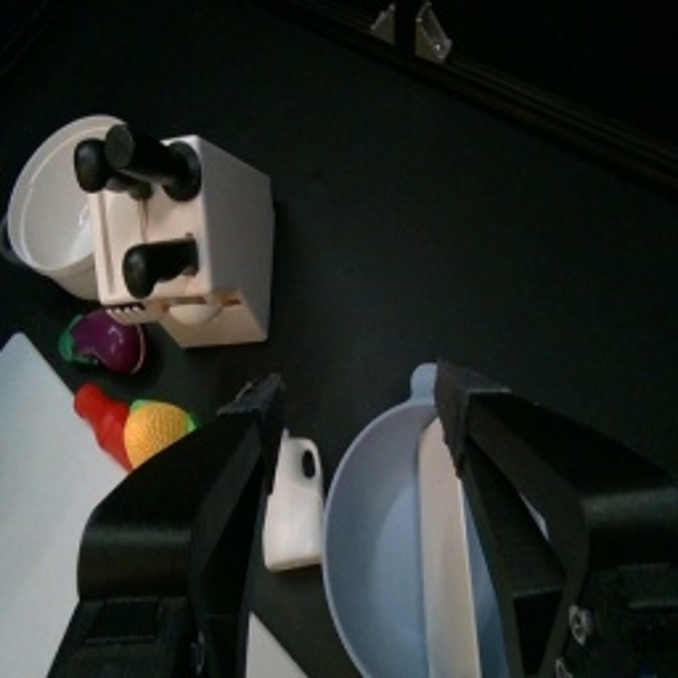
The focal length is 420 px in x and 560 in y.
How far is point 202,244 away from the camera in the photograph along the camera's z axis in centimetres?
29.2

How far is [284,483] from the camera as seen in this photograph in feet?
1.01

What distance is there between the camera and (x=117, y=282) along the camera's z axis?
30.2 cm

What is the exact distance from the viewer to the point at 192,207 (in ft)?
0.96

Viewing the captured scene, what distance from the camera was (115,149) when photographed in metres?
0.24
